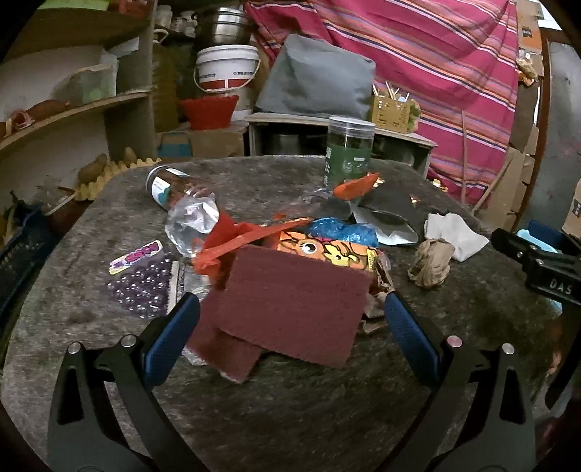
What depth would a depth sensor at the camera report for the point at (392, 81) (centimetres)? Reply in plain English.

The point at (392, 81) is at a depth of 90.5cm.

From the camera's viewpoint, is the point at (406, 54) closer in than the point at (453, 107)?

yes

What's the camera's distance to the point at (156, 324) (centimetres)? Reply in plain English.

Relative to the camera, the point at (156, 324) sits at a depth of 7.5cm.

I want to know how far the point at (406, 232) is from the camera. Measure in centimetres. Reply in plain English.

The photo places the point at (406, 232) at a depth of 23.8cm.

How far into the scene is the point at (227, 94), counting from the camera (centimetres)? Reply in plain English.

In camera coordinates, the point at (227, 94) has a depth of 81.4cm.

depth of the point at (286, 61)
Measure in centimetres. Reply in plain English.

The point at (286, 61) is at a depth of 72.7cm.

